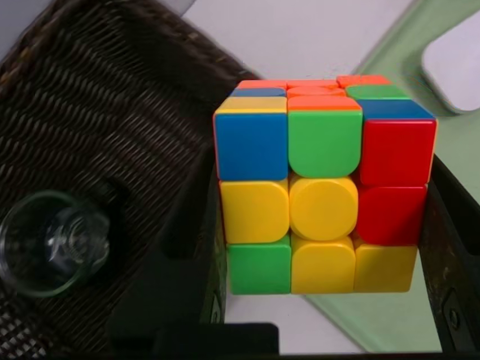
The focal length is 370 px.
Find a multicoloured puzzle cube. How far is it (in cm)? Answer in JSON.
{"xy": [324, 141], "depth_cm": 10.1}
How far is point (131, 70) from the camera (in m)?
0.302
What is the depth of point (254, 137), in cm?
10.0
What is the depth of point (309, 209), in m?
0.106
